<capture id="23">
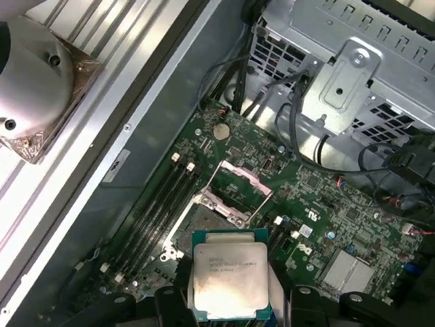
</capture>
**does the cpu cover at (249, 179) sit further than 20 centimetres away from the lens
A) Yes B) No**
A

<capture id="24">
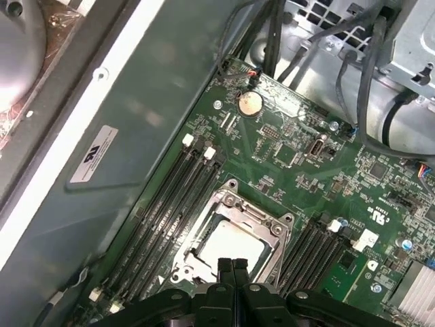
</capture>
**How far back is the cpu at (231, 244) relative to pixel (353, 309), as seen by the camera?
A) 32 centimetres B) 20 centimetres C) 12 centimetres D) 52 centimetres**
C

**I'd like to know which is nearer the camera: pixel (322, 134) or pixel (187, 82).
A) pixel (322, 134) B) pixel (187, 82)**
B

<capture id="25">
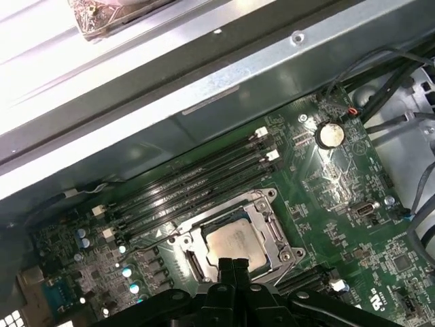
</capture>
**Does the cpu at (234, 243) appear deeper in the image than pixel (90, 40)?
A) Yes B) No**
B

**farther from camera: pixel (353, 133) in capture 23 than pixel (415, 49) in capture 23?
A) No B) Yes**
B

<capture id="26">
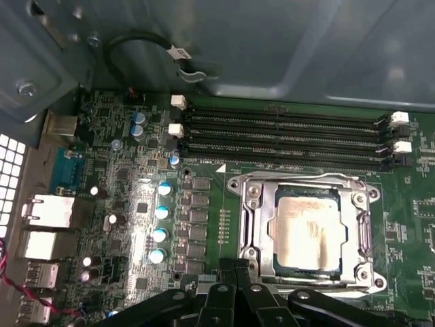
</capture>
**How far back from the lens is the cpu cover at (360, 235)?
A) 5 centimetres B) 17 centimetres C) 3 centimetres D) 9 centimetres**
B

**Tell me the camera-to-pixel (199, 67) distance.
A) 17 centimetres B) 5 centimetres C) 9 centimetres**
A

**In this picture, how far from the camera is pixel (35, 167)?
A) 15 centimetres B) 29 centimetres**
A

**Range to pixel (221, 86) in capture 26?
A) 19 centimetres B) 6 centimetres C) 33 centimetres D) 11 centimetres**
A

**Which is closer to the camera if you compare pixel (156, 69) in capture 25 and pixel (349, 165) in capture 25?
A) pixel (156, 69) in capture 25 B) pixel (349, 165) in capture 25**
A

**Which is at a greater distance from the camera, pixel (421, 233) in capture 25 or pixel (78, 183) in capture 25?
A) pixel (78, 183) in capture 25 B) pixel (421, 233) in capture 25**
B

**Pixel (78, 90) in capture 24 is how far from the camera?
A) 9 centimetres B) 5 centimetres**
A

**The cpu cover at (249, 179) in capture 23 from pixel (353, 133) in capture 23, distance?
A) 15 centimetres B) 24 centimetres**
A

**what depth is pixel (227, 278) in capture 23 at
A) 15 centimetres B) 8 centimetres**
A

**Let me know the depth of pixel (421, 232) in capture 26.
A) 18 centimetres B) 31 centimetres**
A

